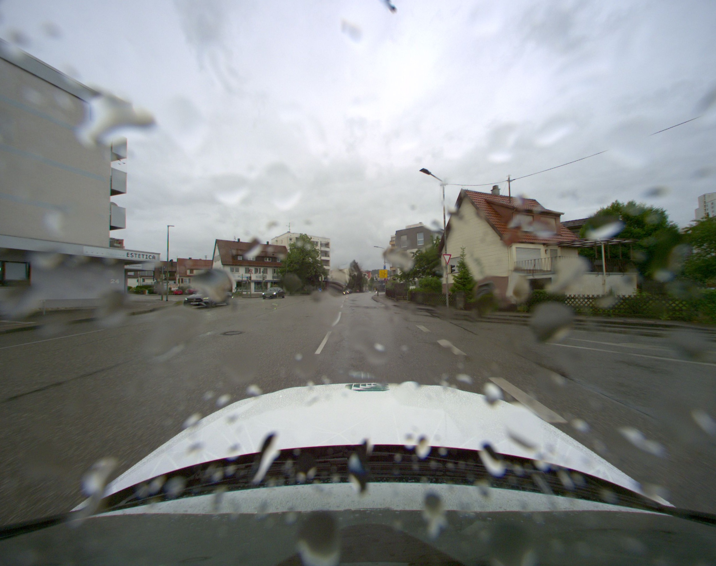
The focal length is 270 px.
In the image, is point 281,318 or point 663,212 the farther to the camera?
point 663,212

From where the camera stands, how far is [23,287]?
51.5ft

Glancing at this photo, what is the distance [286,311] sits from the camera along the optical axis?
1577 centimetres

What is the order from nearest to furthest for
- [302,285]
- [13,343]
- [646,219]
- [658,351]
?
[658,351] → [13,343] → [646,219] → [302,285]

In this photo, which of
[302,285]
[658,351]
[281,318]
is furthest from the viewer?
[302,285]

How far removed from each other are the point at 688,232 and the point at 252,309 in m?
26.4

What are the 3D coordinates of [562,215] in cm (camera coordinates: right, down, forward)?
(1534, -502, 2063)

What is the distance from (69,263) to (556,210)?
114ft

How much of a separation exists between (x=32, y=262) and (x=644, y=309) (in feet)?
105

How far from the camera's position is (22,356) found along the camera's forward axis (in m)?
5.96

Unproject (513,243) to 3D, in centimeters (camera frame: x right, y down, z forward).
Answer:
(997, -247, 1780)

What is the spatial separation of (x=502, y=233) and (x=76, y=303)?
28.7 metres

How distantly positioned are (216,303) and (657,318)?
23.8 metres

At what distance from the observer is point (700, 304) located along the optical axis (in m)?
9.73

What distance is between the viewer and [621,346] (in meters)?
6.21

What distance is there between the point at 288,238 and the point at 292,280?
1840cm

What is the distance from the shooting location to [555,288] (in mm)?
14359

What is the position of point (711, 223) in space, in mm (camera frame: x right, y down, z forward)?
(20596, -3362, 15820)

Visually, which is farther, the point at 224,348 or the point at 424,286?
the point at 424,286

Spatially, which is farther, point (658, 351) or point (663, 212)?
point (663, 212)

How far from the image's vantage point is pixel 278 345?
6.92 m

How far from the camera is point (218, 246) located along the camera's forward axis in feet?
202

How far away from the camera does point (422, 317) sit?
1242 cm
